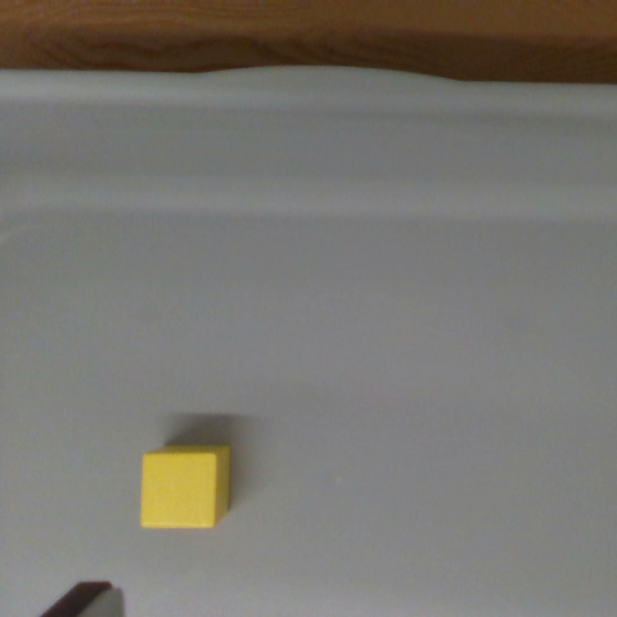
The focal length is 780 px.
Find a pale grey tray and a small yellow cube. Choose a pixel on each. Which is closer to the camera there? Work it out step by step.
Pale grey tray: pixel (391, 142), depth: about 51.4 cm
Small yellow cube: pixel (185, 489), depth: about 46.1 cm
Depths: 46.1 < 51.4
Closer to the camera: small yellow cube
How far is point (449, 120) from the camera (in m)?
0.451
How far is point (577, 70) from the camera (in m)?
0.533
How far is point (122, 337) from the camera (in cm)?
51.4
